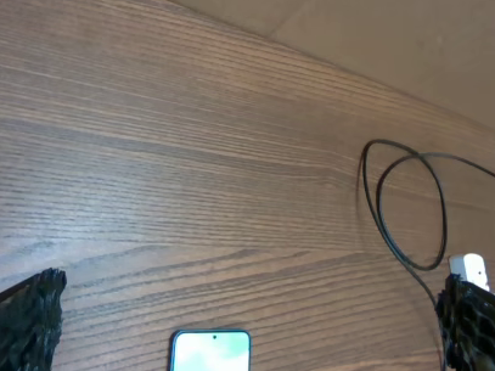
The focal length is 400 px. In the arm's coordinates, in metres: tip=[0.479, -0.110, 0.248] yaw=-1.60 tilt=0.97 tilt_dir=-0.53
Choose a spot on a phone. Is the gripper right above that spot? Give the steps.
Phone: pixel (211, 352)
Where the gripper would land: (58, 298)
Gap right in the picture ≈ 0.125 m
Gap up in the picture ≈ -0.042 m
Picture right, in the arm's axes = (cos(yaw), sin(yaw)) = (cos(-1.60), sin(-1.60)) = (-0.029, -1.000)
Picture up, in the arm's axes = (-sin(yaw), cos(yaw)) = (1.000, -0.029)
Move = gap right * picture right + gap up * picture up = 0.125 * (-0.029, -1.000) + (-0.042) * (1.000, -0.029) = (-0.046, -0.124) m
New position = tip + move = (0.479, -0.110) + (-0.046, -0.124) = (0.433, -0.234) m
Length of the move = sqrt((-0.046)^2 + (-0.124)^2) = 0.132 m
Lined up (within 0.02 m)? 0.132 >= 0.02, so no
